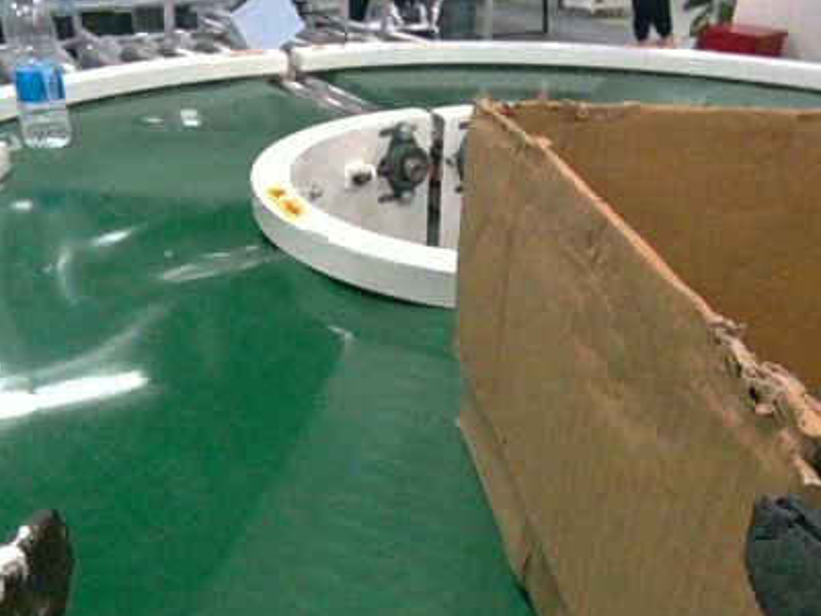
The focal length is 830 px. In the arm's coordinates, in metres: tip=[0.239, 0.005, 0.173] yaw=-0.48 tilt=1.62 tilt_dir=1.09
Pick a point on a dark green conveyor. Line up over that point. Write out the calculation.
Dark green conveyor: pixel (187, 450)
Going straight down, the gripper lands: below the picture
Error right in the picture ≈ -0.102 m
Error up in the picture ≈ 0.337 m
Picture right, in the arm's axes = (cos(yaw), sin(yaw)) = (cos(-0.48), sin(-0.48)) = (0.887, -0.462)
Picture up, in the arm's axes = (-sin(yaw), cos(yaw)) = (0.462, 0.887)
Move = error right * picture right + error up * picture up = -0.102 * (0.887, -0.462) + 0.337 * (0.462, 0.887) = (0.065, 0.346) m
New position = tip + move = (0.239, 0.005) + (0.065, 0.346) = (0.304, 0.351) m
Length of the move = sqrt(0.065^2 + 0.346^2) = 0.352 m
Lined up to begin with (within 0.02 m)? 0.352 >= 0.02, so no
